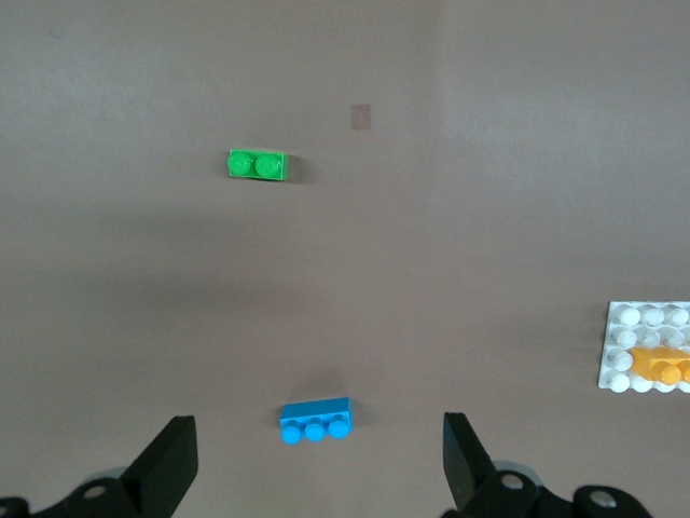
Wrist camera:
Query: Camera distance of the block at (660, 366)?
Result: 55.2 cm
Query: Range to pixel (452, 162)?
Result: 52.1 cm
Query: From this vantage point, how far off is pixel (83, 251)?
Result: 54.9 cm
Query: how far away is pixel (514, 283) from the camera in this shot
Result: 55.5 cm
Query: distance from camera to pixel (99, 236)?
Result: 54.5 cm
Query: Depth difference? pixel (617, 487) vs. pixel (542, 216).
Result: 8.8 cm
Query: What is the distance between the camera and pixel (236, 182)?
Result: 52.8 cm
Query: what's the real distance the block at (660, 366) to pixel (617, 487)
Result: 21.1 cm
